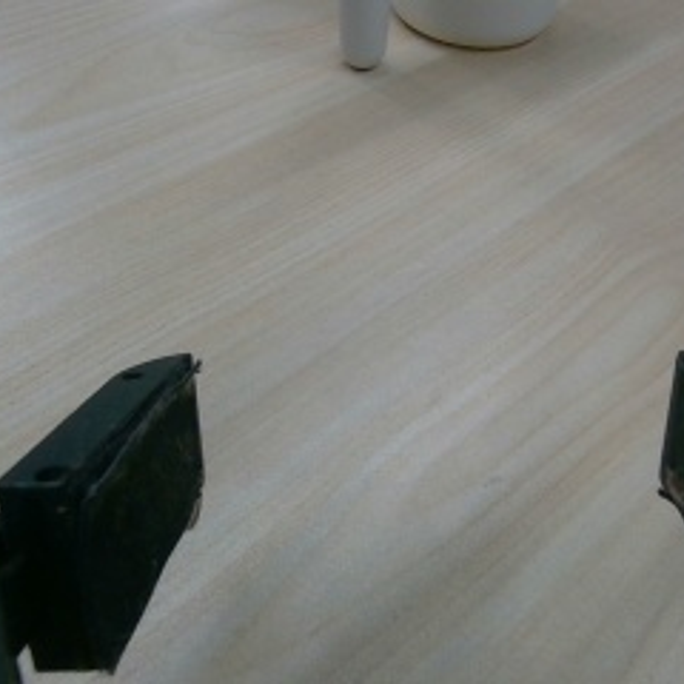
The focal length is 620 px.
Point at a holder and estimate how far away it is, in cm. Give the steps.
Pixel: (360, 35)
Edges: (340, 35), (386, 35)
Apparent size = 386 - 340 = 46 px
Physical size ≈ 1.7 cm
Distance from the camera = focal length · physical size / apparent size = 620 · 1.7 / 46 = 22.9 cm
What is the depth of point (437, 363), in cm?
15.6
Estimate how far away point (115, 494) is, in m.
0.07
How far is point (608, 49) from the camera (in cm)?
25.9
